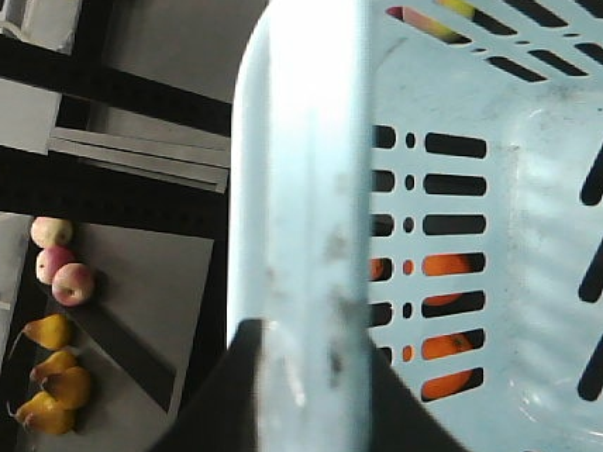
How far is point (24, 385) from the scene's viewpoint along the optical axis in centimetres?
151.5

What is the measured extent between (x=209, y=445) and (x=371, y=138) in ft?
0.129

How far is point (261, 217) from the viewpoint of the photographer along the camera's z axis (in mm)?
241

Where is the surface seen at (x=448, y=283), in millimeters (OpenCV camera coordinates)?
(63, 24, 298)

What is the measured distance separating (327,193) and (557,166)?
0.253m

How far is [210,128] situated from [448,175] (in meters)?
0.584

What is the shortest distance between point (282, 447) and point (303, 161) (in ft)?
0.106

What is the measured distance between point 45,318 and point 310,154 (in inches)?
57.12

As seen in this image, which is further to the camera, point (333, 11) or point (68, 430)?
point (68, 430)

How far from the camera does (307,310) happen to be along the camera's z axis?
8.0 centimetres

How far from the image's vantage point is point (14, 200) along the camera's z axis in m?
0.731

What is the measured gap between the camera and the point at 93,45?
151.4 cm

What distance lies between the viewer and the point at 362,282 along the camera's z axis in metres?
0.081

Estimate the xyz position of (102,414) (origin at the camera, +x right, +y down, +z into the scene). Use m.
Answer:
(-0.360, 0.341, 1.290)

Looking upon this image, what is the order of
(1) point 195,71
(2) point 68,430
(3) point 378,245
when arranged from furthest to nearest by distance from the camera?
1. (2) point 68,430
2. (1) point 195,71
3. (3) point 378,245

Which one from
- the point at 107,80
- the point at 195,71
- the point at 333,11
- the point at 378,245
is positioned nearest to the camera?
the point at 333,11

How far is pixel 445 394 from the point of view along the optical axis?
301 mm

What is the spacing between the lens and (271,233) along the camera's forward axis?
85 mm

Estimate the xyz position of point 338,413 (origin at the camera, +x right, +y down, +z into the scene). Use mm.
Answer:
(4, 21, 81)

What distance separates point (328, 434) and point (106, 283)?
1339mm

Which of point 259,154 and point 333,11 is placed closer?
point 333,11

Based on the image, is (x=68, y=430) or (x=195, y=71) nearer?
(x=195, y=71)

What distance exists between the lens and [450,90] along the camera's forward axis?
27.7cm
